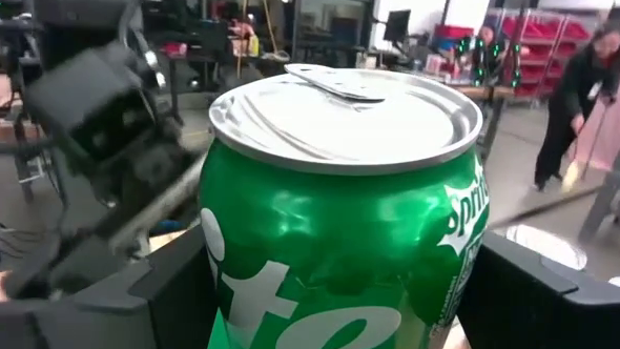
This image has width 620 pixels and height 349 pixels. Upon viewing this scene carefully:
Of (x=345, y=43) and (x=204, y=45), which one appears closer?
(x=204, y=45)

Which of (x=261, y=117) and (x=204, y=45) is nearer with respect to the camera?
(x=261, y=117)

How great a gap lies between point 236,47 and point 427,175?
4426 millimetres

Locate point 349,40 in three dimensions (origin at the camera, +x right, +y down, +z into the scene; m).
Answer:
(0.579, -1.976, 5.022)

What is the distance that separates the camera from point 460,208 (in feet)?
0.22

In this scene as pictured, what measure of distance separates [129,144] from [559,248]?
12.48 inches

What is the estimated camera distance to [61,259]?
0.17 metres

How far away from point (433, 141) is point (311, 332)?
0.04 metres

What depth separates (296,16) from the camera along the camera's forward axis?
4.81 meters

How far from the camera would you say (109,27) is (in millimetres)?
209

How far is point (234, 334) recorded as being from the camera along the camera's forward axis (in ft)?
0.26

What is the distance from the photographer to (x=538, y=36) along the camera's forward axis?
17.037 feet

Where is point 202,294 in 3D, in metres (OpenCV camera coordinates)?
(-0.026, 0.029, 0.081)

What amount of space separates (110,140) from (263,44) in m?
4.59

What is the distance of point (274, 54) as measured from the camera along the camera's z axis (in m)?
4.32

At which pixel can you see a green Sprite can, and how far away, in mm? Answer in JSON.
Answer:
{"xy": [339, 248], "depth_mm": 60}

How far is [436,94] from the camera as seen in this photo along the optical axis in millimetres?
83

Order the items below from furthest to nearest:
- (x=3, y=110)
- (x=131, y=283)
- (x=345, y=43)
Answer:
(x=345, y=43)
(x=3, y=110)
(x=131, y=283)
